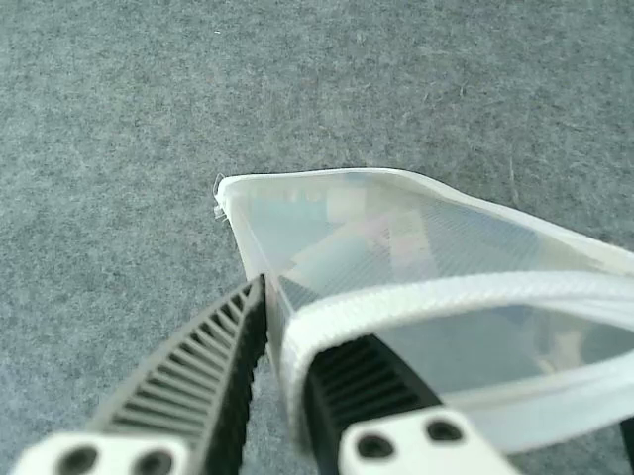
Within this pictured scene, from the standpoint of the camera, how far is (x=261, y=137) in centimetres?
29.8

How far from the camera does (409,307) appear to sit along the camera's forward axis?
8.7cm

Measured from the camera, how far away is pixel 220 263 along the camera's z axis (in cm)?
28.0

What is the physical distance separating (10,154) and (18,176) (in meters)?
0.017

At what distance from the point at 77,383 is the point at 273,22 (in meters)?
0.269

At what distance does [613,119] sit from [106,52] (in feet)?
1.144

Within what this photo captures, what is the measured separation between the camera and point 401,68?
1.013 ft

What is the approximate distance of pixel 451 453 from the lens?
66mm

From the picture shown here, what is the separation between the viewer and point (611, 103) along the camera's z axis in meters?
0.301

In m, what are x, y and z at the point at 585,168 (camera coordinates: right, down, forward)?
(0.174, -0.047, 0.290)

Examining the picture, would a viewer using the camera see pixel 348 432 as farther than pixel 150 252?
No

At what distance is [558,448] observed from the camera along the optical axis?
0.255 meters

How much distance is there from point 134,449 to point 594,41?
1.223 feet

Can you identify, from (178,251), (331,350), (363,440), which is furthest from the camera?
(178,251)

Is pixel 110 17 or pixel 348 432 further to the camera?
pixel 110 17

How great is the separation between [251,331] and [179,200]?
20.1cm

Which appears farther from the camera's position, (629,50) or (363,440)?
(629,50)

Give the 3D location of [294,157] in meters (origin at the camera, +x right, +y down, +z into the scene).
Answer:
(-0.014, -0.055, 0.295)

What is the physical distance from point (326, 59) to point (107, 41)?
155mm

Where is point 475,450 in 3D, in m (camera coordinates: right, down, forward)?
(0.023, 0.030, 0.065)

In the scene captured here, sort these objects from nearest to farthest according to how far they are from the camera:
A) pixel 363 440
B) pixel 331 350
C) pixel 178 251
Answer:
pixel 363 440, pixel 331 350, pixel 178 251

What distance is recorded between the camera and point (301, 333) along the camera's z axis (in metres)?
0.094

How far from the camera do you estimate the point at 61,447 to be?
0.068 m
